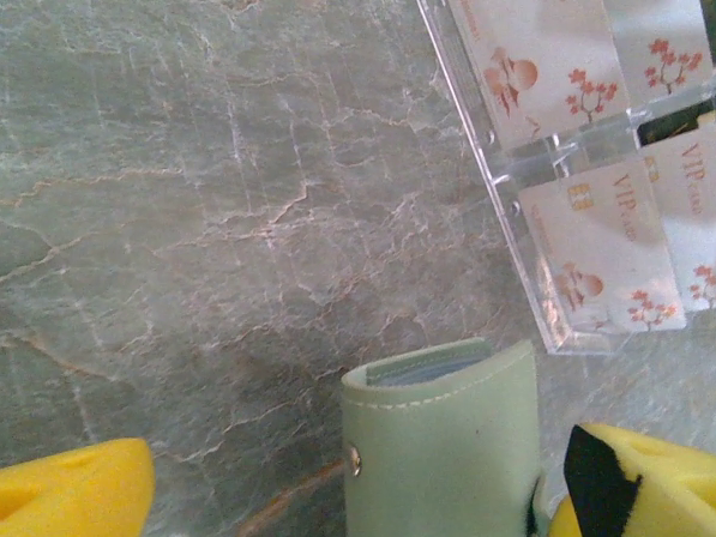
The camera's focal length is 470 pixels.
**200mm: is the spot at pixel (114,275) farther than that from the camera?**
No.

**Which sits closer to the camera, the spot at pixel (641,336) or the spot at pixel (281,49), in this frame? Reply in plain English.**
The spot at pixel (281,49), it seems.

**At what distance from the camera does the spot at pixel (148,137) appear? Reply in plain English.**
The camera is 130mm from the spot at pixel (148,137).

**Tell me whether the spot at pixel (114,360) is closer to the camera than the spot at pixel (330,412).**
Yes.

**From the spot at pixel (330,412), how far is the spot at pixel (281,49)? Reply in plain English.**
It's about 124mm.

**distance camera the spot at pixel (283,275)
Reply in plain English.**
I'd say 154mm.

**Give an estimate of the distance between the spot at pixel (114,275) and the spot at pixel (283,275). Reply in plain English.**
Looks like 50mm.

